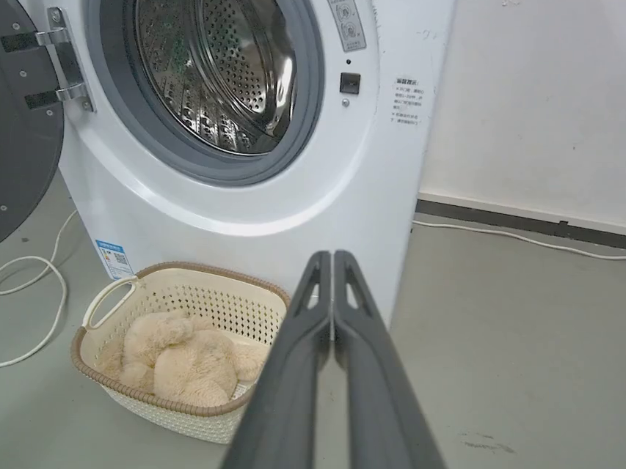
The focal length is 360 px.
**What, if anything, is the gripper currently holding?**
Nothing.

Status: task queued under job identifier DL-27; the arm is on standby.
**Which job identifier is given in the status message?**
The job identifier given is DL-27.

**In this picture, how far from the camera is the machine at (268, 200)? Round it. Tell me briefly.**
Somewhere near 0.55 m.

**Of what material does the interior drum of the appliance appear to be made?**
The drum appears to be made of shiny, perforated metal.

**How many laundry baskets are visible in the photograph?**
One basket.

